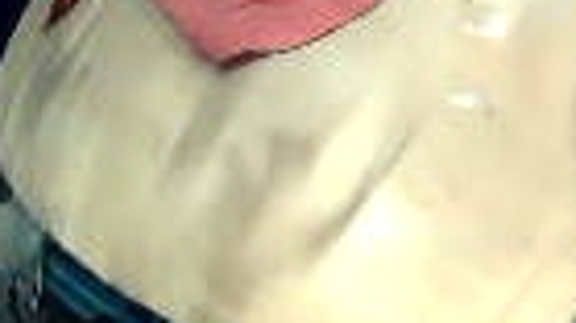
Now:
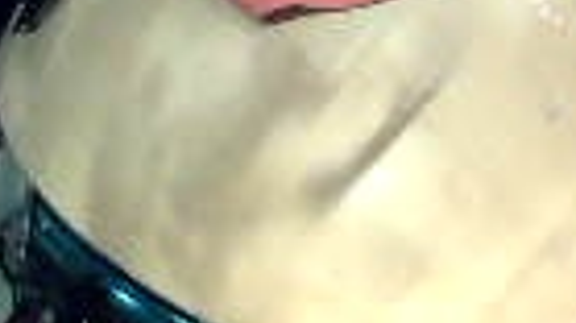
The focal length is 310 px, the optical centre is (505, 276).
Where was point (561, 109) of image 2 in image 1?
[497, 106]
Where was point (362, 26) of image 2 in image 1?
[306, 63]
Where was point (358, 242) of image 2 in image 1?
[336, 252]
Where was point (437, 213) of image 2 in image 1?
[402, 216]
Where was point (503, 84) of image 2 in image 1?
[439, 94]
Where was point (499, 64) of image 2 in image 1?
[432, 78]
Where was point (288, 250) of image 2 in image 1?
[275, 268]
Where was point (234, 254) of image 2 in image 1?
[229, 279]
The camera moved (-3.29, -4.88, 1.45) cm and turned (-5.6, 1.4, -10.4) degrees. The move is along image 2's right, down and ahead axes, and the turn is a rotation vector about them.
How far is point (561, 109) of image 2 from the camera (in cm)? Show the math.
In image 1: (497, 106)
Lens distortion: too large to triangulate
Estimated depth: about 26.4 cm
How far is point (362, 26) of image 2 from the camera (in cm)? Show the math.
In image 1: (306, 63)
Lens distortion: too large to triangulate
Estimated depth: about 17.2 cm
